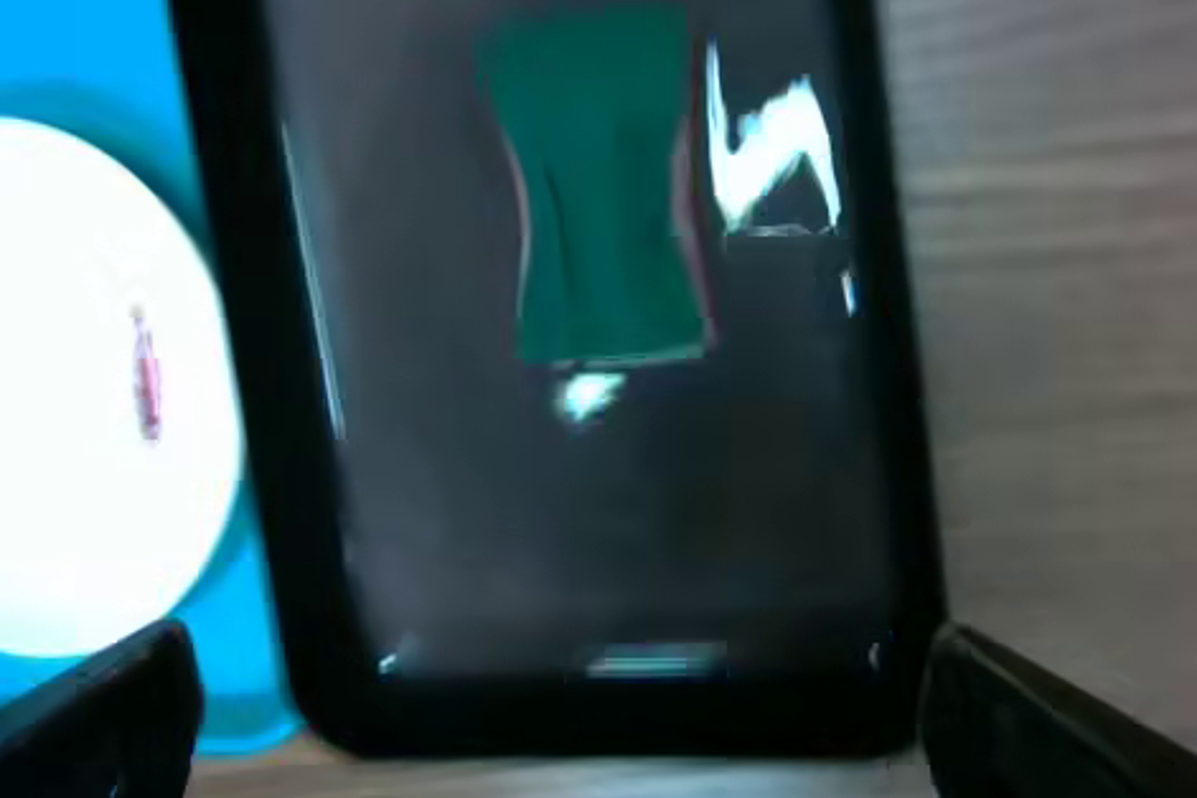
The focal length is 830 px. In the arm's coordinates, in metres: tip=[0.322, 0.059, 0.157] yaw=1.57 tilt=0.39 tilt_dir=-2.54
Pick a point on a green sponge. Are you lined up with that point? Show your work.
Green sponge: pixel (590, 72)
Going straight down, the gripper lands at: (680, 424)
Error right in the picture ≈ -0.023 m
Error up in the picture ≈ 0.098 m
Picture right, in the arm's axes = (cos(yaw), sin(yaw)) = (cos(1.57), sin(1.57)) = (0.001, 1.000)
Picture up, in the arm's axes = (-sin(yaw), cos(yaw)) = (-1.000, 0.001)
Move = error right × picture right + error up × picture up = -0.023 × (0.001, 1.000) + 0.098 × (-1.000, 0.001) = (-0.098, -0.023) m
New position = tip + move = (0.322, 0.059) + (-0.098, -0.023) = (0.224, 0.036) m
Distance to move = √((-0.098)² + (-0.023)²) = 0.101 m
Lined up (within 0.02 m)? 0.101 ≥ 0.02, so no
